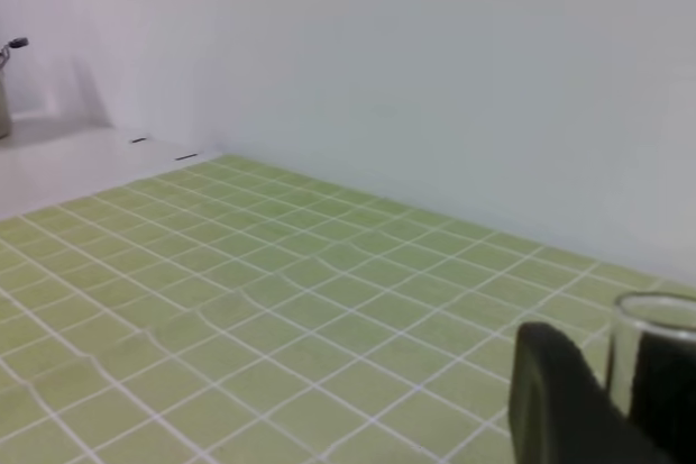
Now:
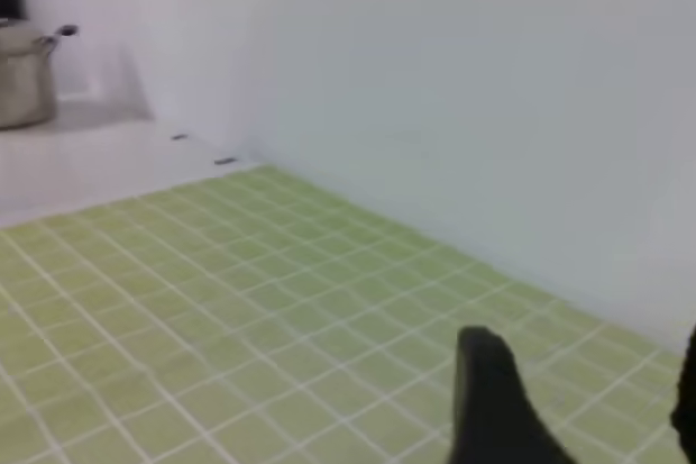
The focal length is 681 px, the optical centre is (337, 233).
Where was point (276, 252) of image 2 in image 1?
[240, 232]
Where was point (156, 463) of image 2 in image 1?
[96, 453]
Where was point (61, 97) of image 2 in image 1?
[15, 115]
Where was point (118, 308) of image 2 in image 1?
[63, 301]
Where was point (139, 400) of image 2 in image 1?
[81, 390]
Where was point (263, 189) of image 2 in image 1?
[226, 176]
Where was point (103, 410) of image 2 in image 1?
[38, 404]
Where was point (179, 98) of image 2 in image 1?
[131, 95]
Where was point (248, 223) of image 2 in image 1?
[210, 208]
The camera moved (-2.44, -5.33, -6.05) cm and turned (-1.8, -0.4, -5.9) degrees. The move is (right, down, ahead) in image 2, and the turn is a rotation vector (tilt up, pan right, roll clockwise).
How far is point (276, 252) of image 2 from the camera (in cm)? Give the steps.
In image 1: (240, 232)
Lens distortion: small
Corrected for the turn = (240, 232) rotated by (1.8, 0.4, 5.9) degrees = (246, 201)
Shift in y = 201 - 252 = -51 px
Pixels from centre = 201 - 233 = -32 px
Depth = (focal length · move down - pixels from centre · move ahead) / shift = (681 · (-5.33) - (-32) · (-6.05)) / (-51) = (-3629.73 - 193.6) / (-51) = -3823.33 / (-51) = 75.0 cm
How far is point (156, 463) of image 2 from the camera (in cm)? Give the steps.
In image 1: (96, 453)
Lens distortion: small
Corrected for the turn = (96, 453) rotated by (1.8, 0.4, 5.9) degrees = (83, 404)
Shift in x = 83 - 156 = -73 px
Pixels from centre = 83 - 337 = -254 px
Depth = (focal length · move right - pixels from centre · move ahead) / shift = (681 · (-2.44) - (-254) · (-6.05)) / (-73) = (-1661.64 - 1536.7) / (-73) = -3198.34 / (-73) = 43.8 cm
